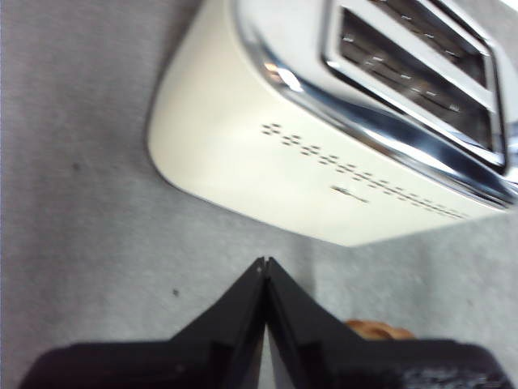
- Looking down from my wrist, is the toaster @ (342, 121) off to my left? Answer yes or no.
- no
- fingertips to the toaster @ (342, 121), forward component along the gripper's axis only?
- Depth-wise, along the approach, the toaster @ (342, 121) lies in front of the fingers by 0.069 m.
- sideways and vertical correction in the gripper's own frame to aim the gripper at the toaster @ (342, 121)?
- To center the toaster @ (342, 121) on the tool axis, the gripper moves 0.039 m to the right and 0.042 m up.
